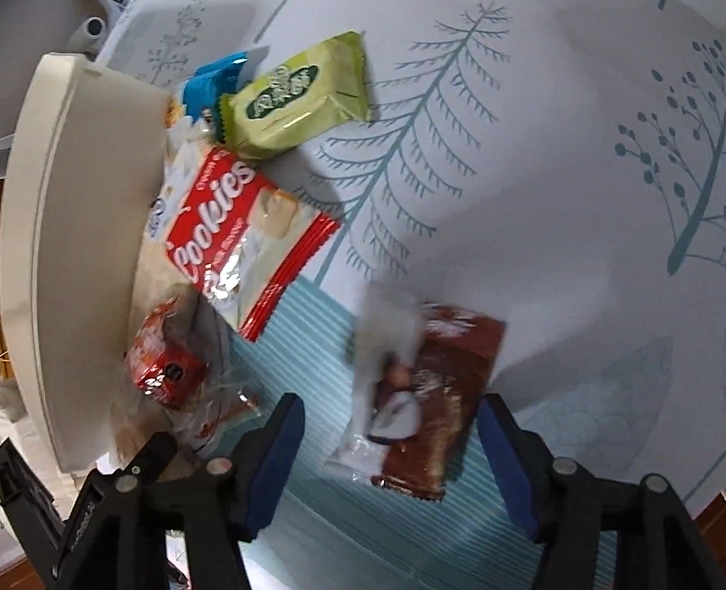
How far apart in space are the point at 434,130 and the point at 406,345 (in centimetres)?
8.3

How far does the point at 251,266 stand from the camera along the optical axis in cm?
13.3

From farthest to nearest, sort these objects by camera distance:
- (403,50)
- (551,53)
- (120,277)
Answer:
(120,277)
(403,50)
(551,53)

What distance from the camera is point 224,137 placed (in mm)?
131

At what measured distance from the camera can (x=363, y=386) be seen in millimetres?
133

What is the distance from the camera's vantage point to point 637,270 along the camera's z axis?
0.305ft

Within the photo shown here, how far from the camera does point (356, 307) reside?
0.450 feet

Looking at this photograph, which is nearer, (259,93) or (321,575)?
(259,93)

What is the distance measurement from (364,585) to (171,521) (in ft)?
0.568

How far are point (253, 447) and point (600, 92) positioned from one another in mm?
172

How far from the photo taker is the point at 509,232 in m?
0.111

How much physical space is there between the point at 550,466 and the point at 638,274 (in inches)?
3.03

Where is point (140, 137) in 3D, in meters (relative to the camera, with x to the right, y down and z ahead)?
(-0.112, -0.079, 0.128)

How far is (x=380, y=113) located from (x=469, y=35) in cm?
5.3

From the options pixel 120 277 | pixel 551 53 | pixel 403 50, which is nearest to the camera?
pixel 551 53

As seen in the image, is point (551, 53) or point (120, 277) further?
point (120, 277)

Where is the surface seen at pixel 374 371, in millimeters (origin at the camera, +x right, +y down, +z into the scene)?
(4, 30, 131)

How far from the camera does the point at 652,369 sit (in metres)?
0.093

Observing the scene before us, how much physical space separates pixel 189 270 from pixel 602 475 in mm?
204

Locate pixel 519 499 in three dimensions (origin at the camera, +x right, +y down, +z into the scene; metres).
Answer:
(0.039, 0.052, 0.068)

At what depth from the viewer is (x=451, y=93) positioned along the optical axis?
0.112 metres

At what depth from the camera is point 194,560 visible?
1.81 inches
